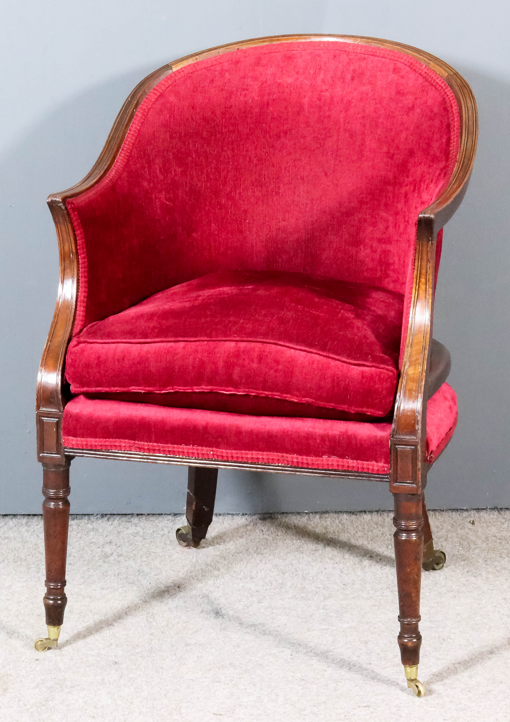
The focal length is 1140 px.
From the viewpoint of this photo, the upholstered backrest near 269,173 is 1891mm away.
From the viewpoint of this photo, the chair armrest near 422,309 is 1509mm away.
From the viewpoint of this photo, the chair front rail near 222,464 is 1544mm away.
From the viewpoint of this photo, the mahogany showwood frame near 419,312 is 1509mm away.
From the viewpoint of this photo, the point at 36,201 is 2053mm away.
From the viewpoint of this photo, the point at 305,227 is 1884mm away.
